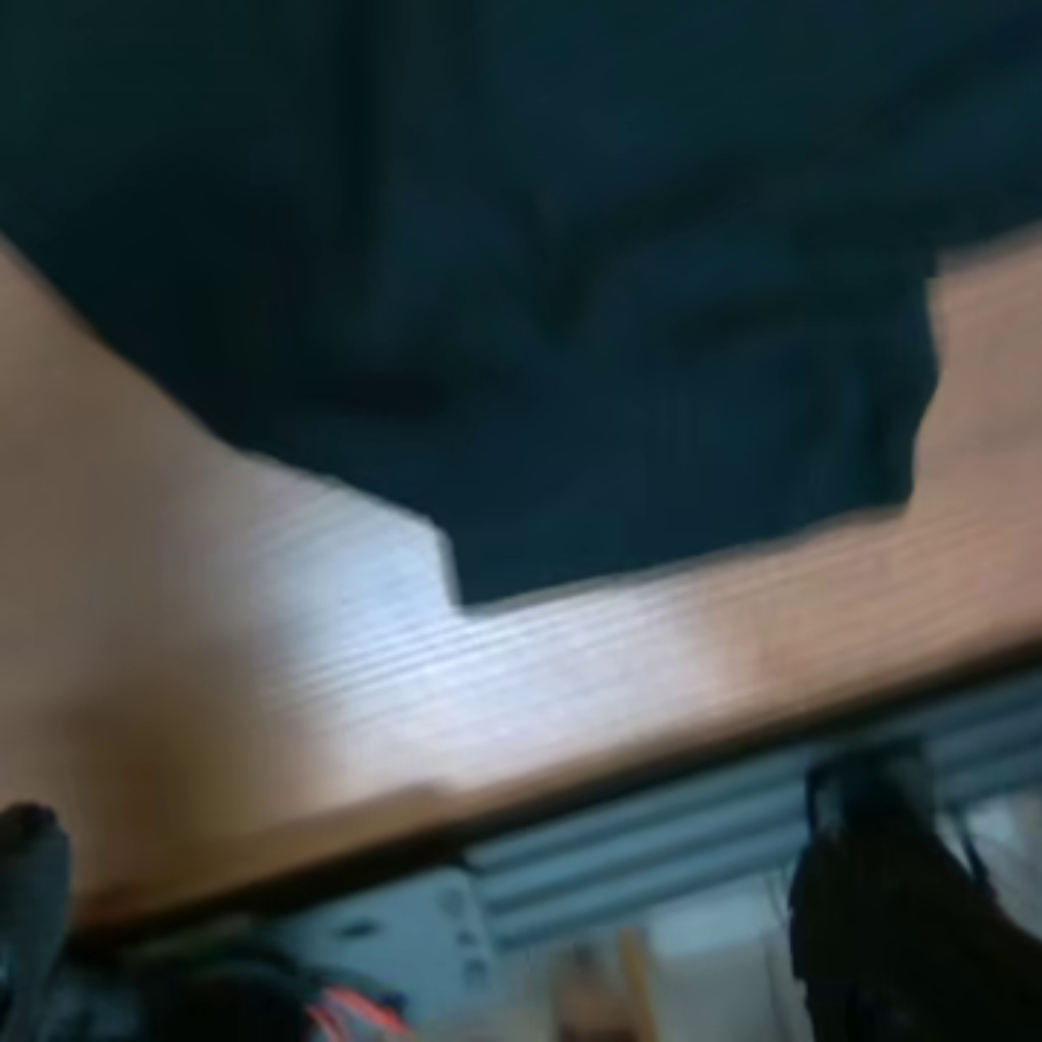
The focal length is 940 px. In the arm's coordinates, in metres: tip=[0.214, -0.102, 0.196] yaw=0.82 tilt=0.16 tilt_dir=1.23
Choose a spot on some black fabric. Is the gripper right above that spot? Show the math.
Black fabric: pixel (502, 244)
Spot straight below the gripper: (338, 375)
Error right in the picture: about 0.048 m
Error up in the picture: about 0.038 m
Picture right, in the arm's axes = (cos(yaw), sin(yaw)) = (cos(0.82), sin(0.82)) = (0.682, 0.731)
Picture up, in the arm's axes = (-sin(yaw), cos(yaw)) = (-0.731, 0.682)
Move = error right * picture right + error up * picture up = 0.048 * (0.682, 0.731) + 0.038 * (-0.731, 0.682) = (0.005, 0.061) m
Target = tip + move = (0.214, -0.102) + (0.005, 0.061) = (0.219, -0.041) m
Distance to move = sqrt(0.005^2 + 0.061^2) = 0.061 m
Lined up (within 0.02 m)? 0.061 >= 0.02, so no
